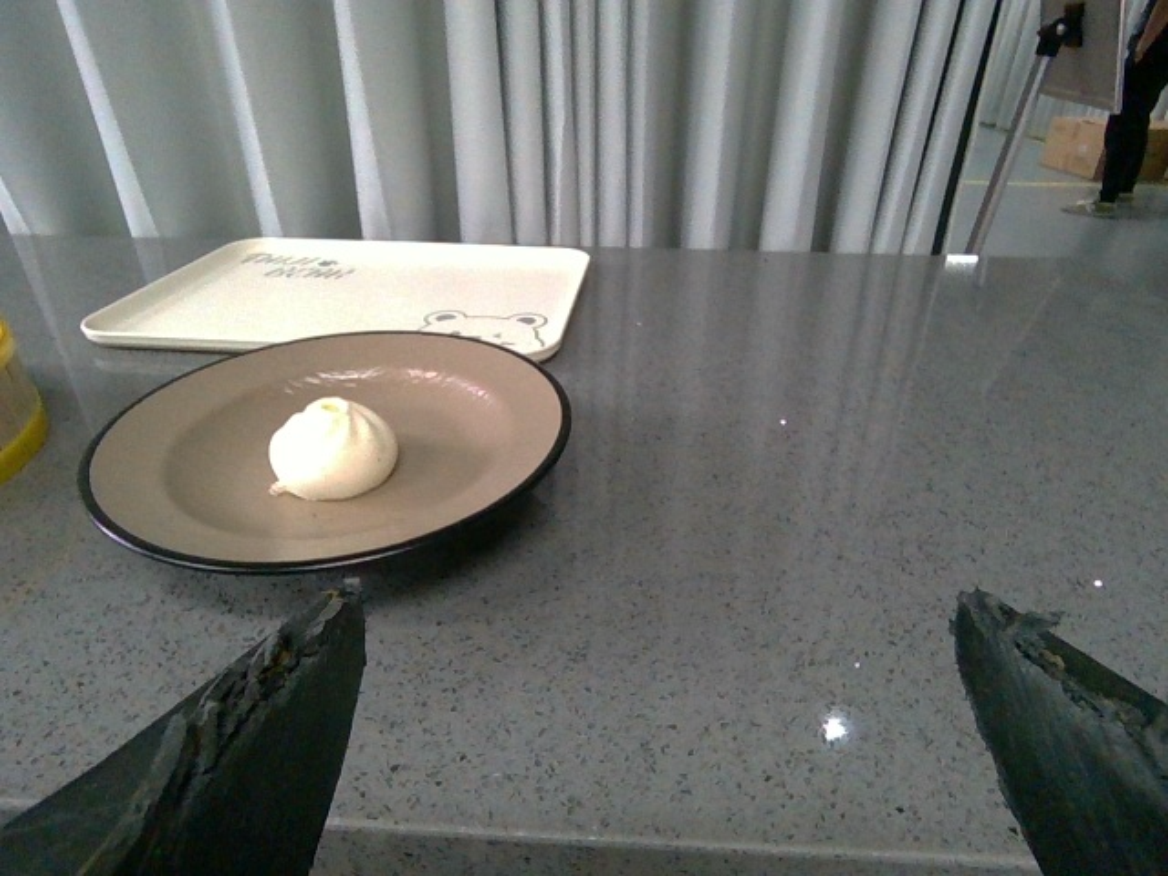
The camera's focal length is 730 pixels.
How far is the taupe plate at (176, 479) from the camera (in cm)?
32.2
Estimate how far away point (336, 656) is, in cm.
9.1
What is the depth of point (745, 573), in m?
0.329
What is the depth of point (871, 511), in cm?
37.2
